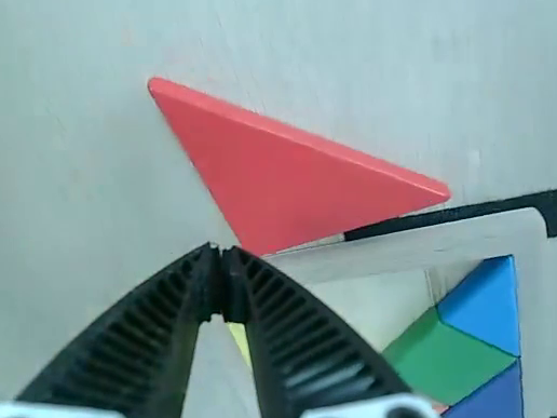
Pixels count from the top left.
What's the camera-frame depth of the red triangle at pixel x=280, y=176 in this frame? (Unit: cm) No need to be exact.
16
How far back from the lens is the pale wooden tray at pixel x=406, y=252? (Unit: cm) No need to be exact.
17
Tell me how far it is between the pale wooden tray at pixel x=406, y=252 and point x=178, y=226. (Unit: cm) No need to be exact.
8
